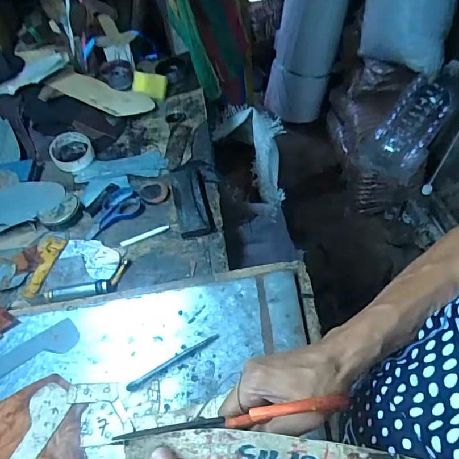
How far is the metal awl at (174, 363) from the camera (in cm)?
53.3
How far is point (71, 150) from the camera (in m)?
0.843
